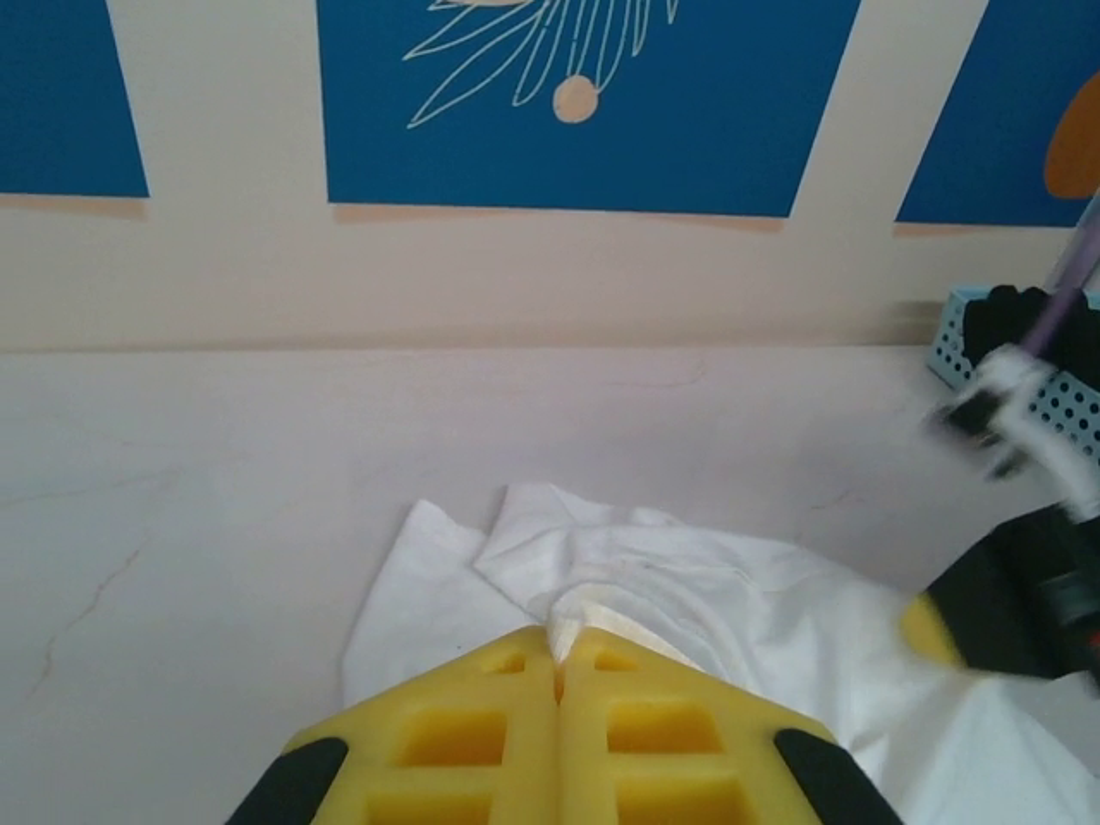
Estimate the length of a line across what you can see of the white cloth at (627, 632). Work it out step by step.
True span: about 36.9 cm
Opposite edges: (379, 579), (1036, 722)
Span in pixels = sqrt((1036 - 379)^2 + (722 - 579)^2) = 672 px
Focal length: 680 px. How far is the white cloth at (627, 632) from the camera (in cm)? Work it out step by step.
Depth = focal length * true span / span in pixels = 680 * 36.9 / 672 = 37.3 cm
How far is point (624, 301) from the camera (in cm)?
63.8
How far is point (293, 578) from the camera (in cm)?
38.3
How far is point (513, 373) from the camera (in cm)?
58.2
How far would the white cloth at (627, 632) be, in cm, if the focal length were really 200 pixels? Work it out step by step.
Depth = focal length * true span / span in pixels = 200 * 36.9 / 672 = 11.0 cm
